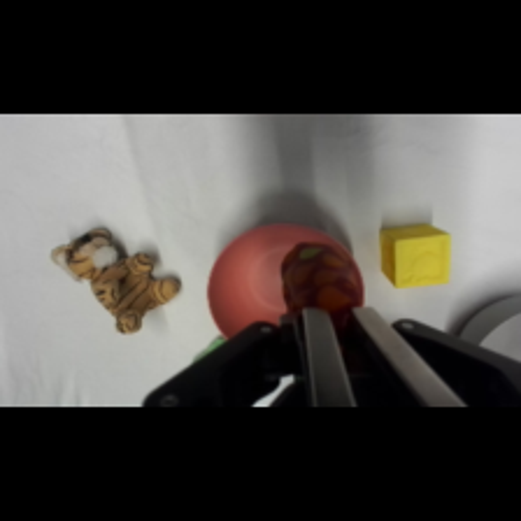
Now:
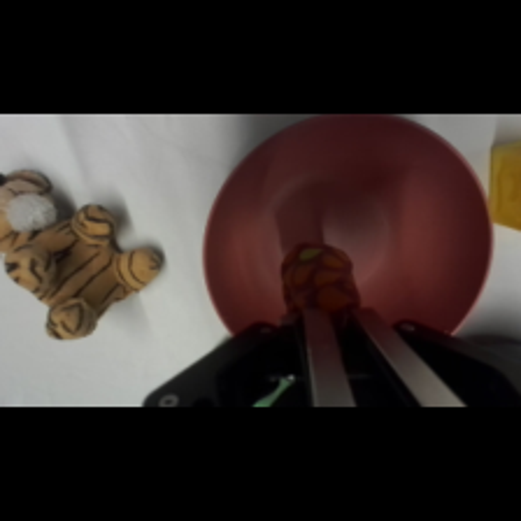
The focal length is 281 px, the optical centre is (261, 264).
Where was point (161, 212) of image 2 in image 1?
[181, 256]
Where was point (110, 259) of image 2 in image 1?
[148, 284]
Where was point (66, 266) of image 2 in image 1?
[123, 289]
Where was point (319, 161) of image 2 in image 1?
[277, 234]
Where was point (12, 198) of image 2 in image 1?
[96, 250]
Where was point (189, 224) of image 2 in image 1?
[198, 264]
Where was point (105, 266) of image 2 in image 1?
[145, 288]
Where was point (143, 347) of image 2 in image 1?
[162, 341]
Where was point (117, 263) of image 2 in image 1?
[152, 287]
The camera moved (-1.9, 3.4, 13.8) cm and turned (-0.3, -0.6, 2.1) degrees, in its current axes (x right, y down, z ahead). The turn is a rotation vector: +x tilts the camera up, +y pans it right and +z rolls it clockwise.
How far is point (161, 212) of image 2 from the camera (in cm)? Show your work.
In image 1: (181, 256)
Lens distortion: small
Corrected for the turn = (181, 256) rotated by (0.3, 0.6, -2.1) degrees = (184, 257)
Parallax in y = 257 − 212 = 45 px
Pixels from centre = 257 − 264 = -7 px
Depth = (focal length × move down − pixels from centre × move ahead) ÷ parallax = (281 × 3.4 − (-7) × 13.8) ÷ 45 = (955.4 − (-96.6)) ÷ 45 = 1052 ÷ 45 = 23.4 cm
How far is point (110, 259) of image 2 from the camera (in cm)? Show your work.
In image 1: (148, 284)
Lens distortion: small
Corrected for the turn = (148, 284) rotated by (0.3, 0.6, -2.1) degrees = (152, 286)
Parallax in x = 152 − 110 = 42 px
Pixels from centre = 152 − 261 = -109 px
Depth = (focal length × move right − pixels from centre × move ahead) ÷ parallax = (281 × (-1.9) − (-109) × 13.8) ÷ 42 = (-533.9 − (-1504.2)) ÷ 42 = 970.3 ÷ 42 = 23.1 cm
